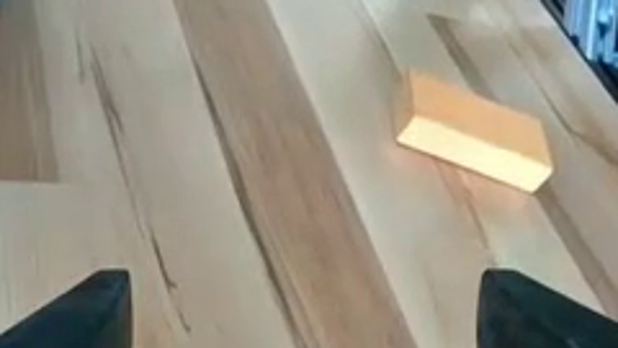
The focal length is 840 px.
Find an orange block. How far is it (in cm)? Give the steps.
Position in the image: (475, 132)
Edge pixels: (401, 103), (554, 164)
Apparent span = √((554 − 401)² + (164 − 103)²) = 165 px
Actual span ≈ 6.4 cm
Distance from the camera = focal length × actual span ÷ apparent span = 840 × 6.4 ÷ 165 = 32.6 cm
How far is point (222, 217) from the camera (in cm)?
25.4
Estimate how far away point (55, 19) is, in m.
0.287
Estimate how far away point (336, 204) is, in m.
0.277
